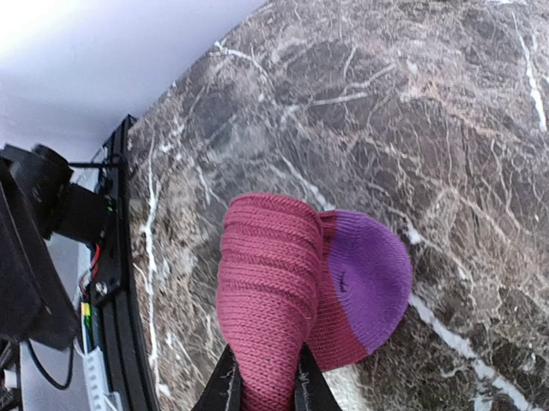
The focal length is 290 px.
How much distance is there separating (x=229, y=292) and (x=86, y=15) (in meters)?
0.44

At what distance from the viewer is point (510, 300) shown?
3.84 inches

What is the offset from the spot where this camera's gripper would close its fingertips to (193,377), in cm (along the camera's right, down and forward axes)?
(-5.2, 6.9, 8.5)

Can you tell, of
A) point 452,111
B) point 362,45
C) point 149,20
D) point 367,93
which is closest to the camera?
point 452,111

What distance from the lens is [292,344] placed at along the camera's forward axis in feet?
0.25

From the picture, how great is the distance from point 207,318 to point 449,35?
0.897 feet

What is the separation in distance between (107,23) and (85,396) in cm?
48.8

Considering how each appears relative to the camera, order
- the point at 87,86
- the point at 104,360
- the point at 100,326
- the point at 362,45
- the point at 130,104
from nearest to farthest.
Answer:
the point at 362,45 → the point at 104,360 → the point at 100,326 → the point at 87,86 → the point at 130,104

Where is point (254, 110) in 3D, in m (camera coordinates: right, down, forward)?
(-0.011, -0.085, 0.251)

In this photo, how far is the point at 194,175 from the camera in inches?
10.37

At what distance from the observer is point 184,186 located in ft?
0.87

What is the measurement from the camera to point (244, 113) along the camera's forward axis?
0.842 feet

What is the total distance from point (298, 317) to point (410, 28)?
23.0 centimetres

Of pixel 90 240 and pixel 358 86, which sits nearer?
pixel 358 86

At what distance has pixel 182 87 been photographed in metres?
0.36

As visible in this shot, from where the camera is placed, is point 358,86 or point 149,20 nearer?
point 358,86

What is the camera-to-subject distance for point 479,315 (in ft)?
0.34

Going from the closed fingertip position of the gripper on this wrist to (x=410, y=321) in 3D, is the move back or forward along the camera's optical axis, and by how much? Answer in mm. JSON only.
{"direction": "forward", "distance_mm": 29}

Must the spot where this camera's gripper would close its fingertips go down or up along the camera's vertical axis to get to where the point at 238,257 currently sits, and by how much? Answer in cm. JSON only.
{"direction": "up", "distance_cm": 3.6}

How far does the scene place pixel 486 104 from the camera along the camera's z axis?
0.13 meters

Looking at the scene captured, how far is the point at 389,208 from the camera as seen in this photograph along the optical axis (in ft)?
0.50

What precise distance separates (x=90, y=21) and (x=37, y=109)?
0.595 feet

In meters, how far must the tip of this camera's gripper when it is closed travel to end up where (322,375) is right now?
0.03

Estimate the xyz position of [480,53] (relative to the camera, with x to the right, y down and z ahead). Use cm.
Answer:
(14.7, -10.5, 14.5)

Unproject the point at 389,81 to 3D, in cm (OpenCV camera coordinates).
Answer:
(8.6, -8.7, 18.1)

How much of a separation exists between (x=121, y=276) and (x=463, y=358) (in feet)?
0.92

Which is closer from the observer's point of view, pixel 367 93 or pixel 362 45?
pixel 367 93
